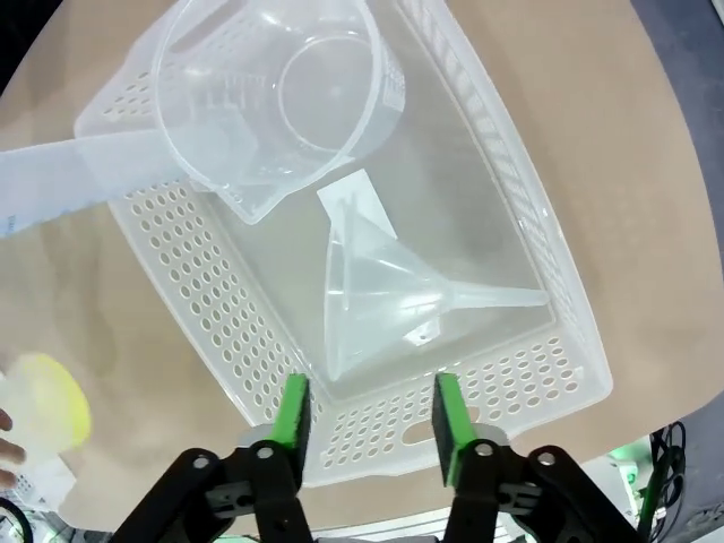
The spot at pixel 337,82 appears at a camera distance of 23.5 centimeters.
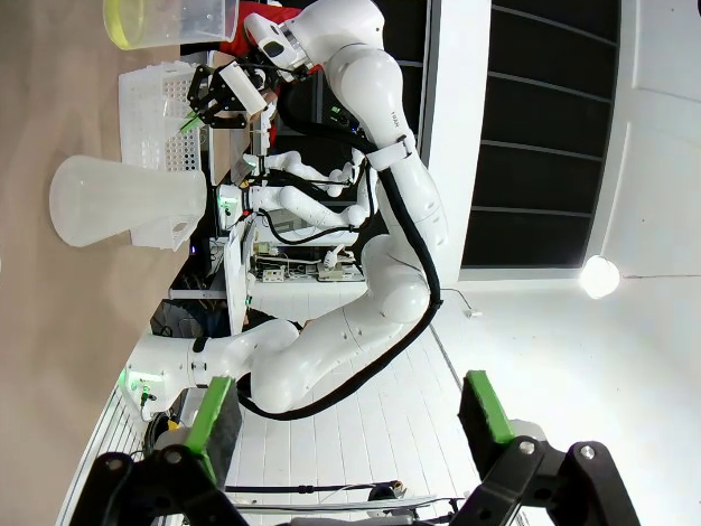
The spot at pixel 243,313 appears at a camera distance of 237.7 centimeters.
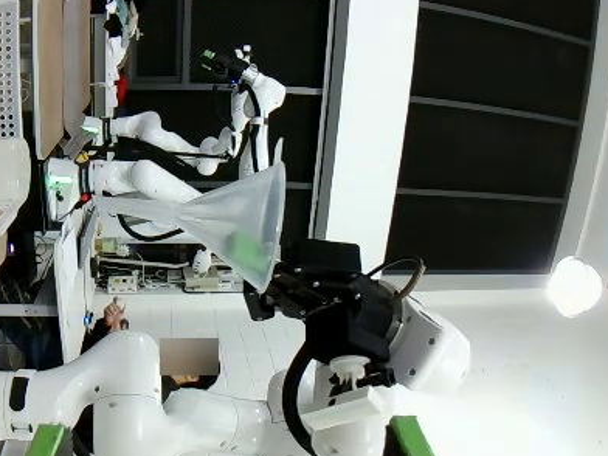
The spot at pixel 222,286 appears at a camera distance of 529.7 centimeters.
